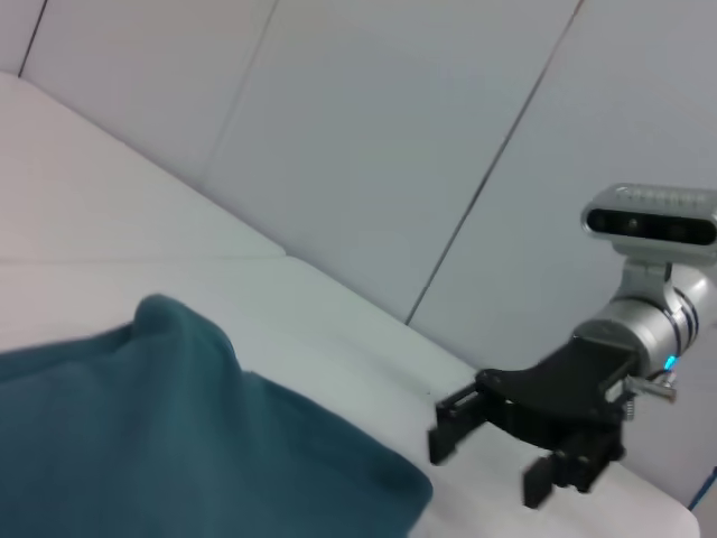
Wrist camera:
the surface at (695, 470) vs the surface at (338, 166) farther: The surface at (338, 166)
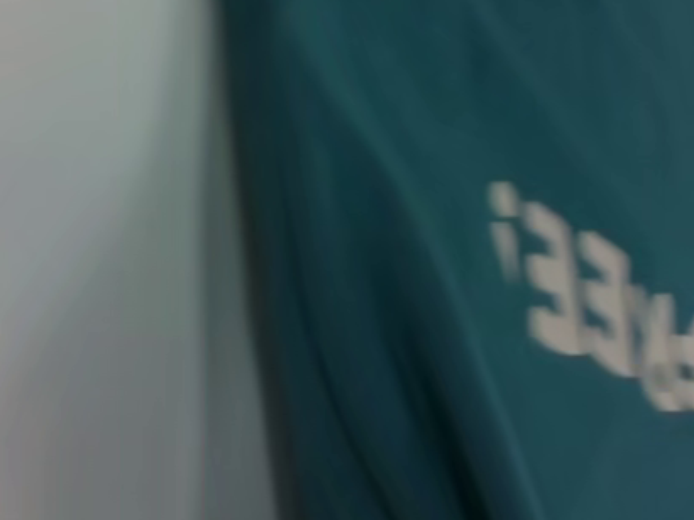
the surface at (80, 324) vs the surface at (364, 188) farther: The surface at (364, 188)
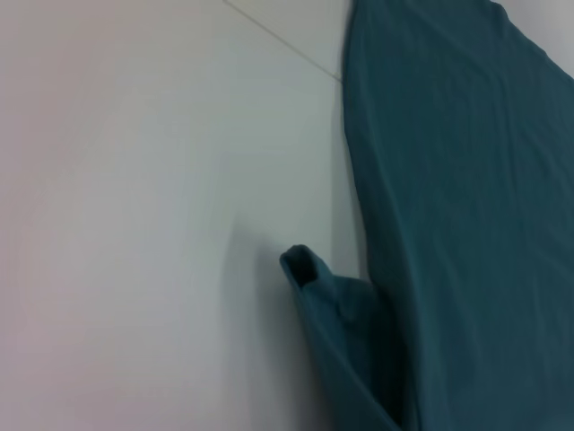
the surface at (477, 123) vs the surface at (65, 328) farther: The surface at (477, 123)
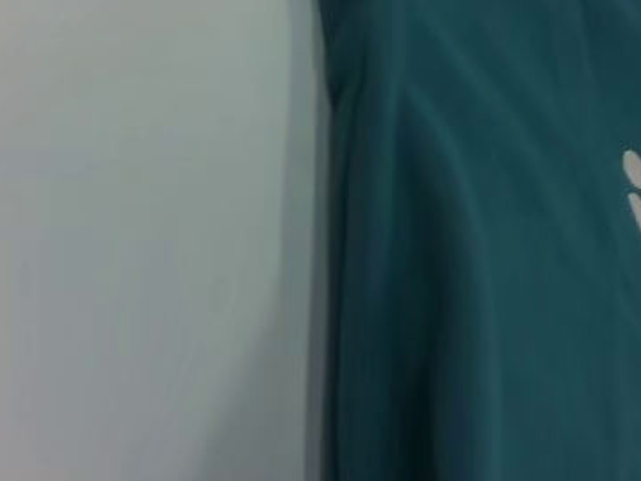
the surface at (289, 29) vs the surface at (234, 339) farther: The surface at (289, 29)
